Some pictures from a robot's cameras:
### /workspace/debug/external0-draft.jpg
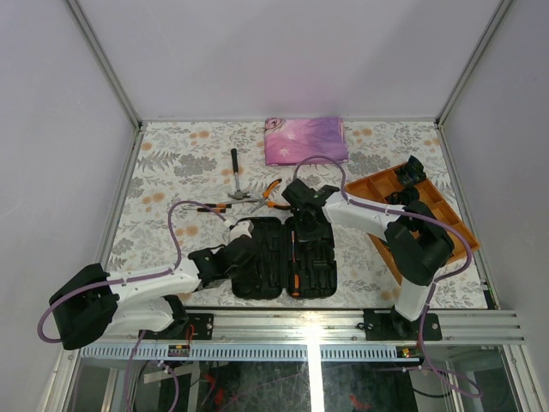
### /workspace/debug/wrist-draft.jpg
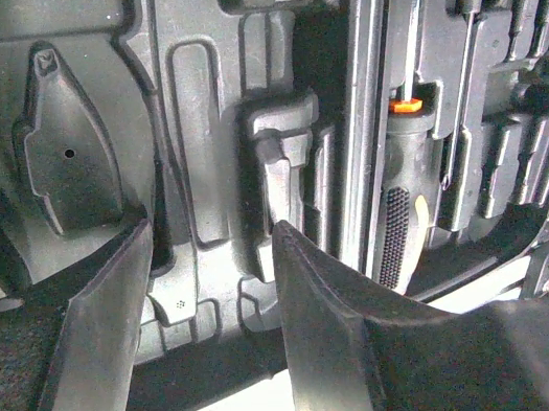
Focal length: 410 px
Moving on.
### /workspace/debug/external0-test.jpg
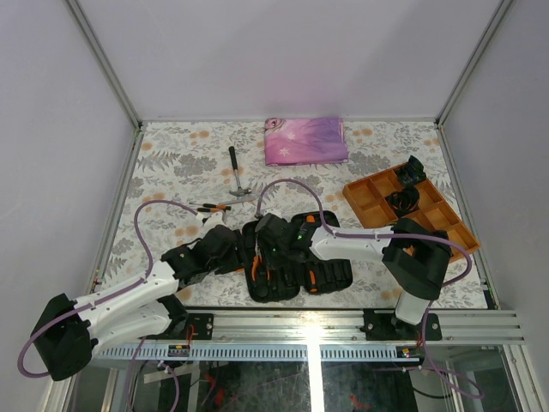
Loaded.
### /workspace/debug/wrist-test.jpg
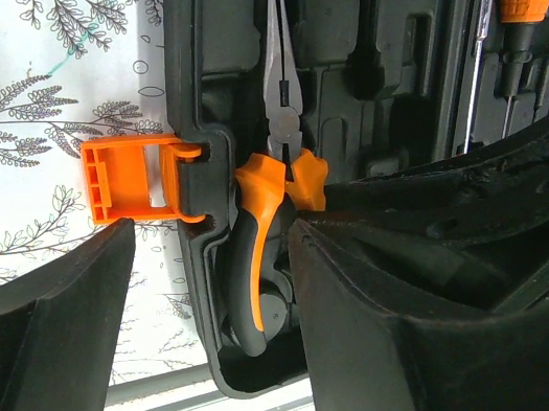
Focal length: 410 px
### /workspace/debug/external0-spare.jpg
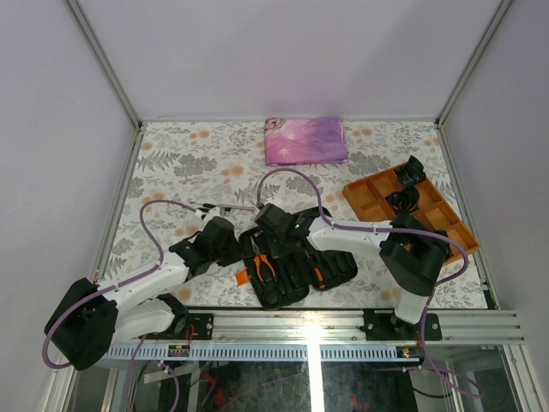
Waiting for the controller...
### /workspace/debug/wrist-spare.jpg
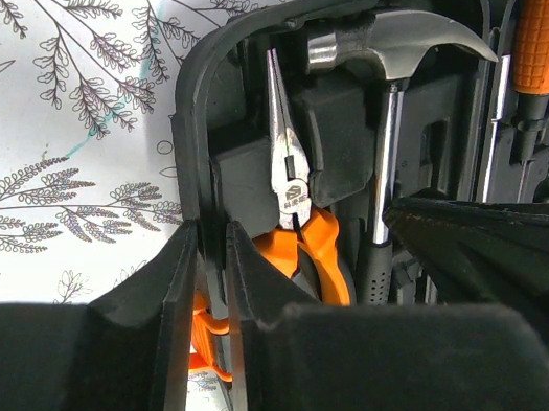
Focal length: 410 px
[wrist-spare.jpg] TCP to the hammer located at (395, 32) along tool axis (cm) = 5.4
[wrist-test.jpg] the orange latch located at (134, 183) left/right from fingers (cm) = left: 3.4
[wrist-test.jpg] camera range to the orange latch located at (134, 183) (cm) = 17.7
